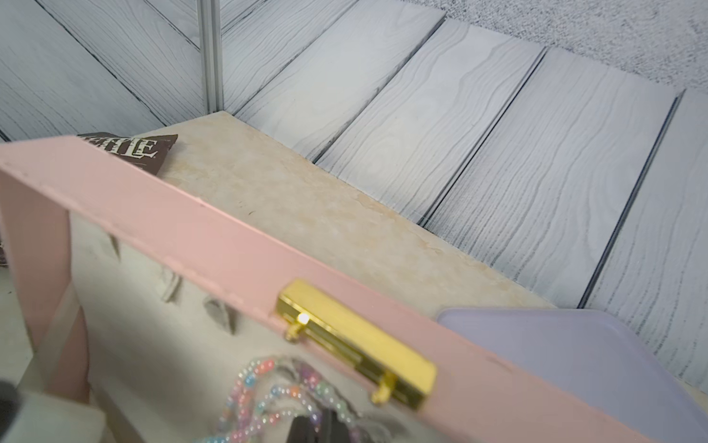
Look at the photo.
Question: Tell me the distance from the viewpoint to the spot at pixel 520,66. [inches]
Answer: ~16.0 in.

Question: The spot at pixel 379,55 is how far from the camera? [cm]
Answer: ~46.9 cm.

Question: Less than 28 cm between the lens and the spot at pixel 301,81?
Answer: No.

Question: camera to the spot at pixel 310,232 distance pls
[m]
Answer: ~0.432 m.

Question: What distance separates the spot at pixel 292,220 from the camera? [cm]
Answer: ~44.0 cm.

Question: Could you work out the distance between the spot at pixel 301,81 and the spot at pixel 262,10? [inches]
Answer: ~5.0 in.

